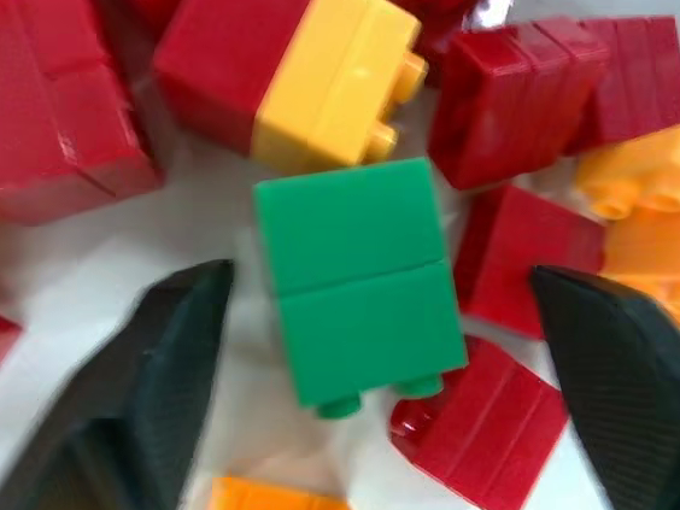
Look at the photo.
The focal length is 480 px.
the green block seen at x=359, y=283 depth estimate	3 inches
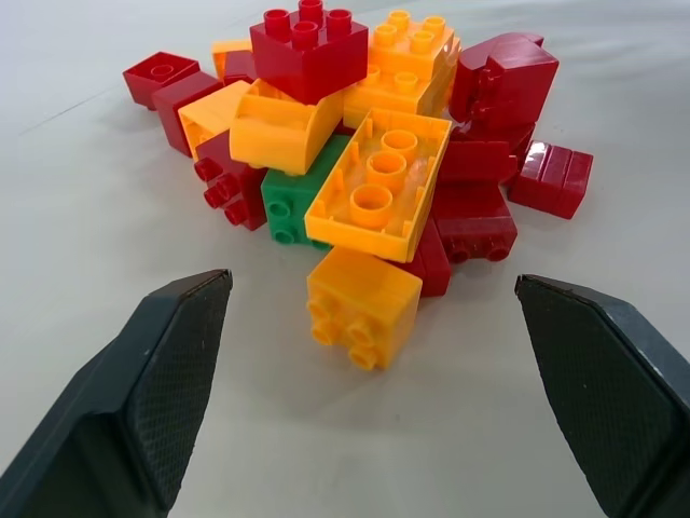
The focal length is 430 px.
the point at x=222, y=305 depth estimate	4 inches
